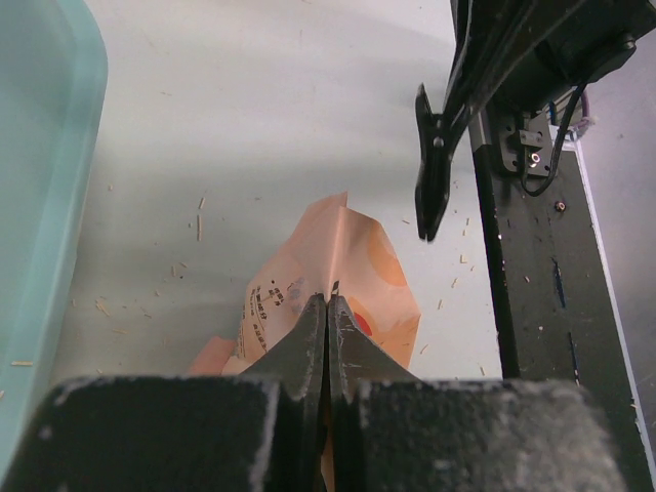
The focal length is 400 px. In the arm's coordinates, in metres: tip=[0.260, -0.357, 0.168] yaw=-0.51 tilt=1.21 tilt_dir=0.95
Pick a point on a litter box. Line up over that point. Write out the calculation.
Litter box: pixel (53, 56)
Where the gripper would land: (272, 337)
Offset right in the image ≈ -0.129 m
Offset up in the image ≈ 0.126 m
Image right, in the arm's axes = (cos(yaw), sin(yaw)) = (cos(-0.51), sin(-0.51)) = (0.873, -0.488)
Image up, in the arm's axes = (-sin(yaw), cos(yaw)) = (0.488, 0.873)
Move = offset right × image right + offset up × image up = -0.129 × (0.873, -0.488) + 0.126 × (0.488, 0.873) = (-0.051, 0.173) m
Target = tip + move = (0.260, -0.357) + (-0.051, 0.173) = (0.209, -0.184) m
Distance to move = √((-0.051)² + 0.173²) = 0.180 m
Already lined up (within 0.02 m)? 0.180 ≥ 0.02, so no
